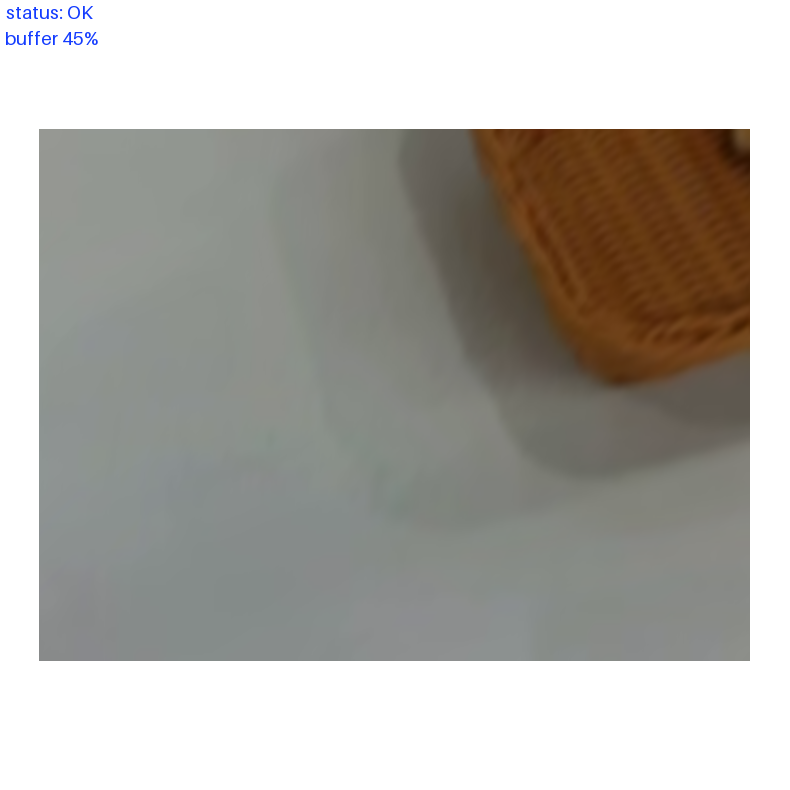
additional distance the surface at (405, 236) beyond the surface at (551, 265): 100 millimetres.
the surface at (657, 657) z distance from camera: 480 millimetres.
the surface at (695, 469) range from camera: 523 millimetres.
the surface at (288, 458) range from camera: 517 millimetres.
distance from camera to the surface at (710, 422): 535 millimetres.
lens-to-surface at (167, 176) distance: 589 millimetres.
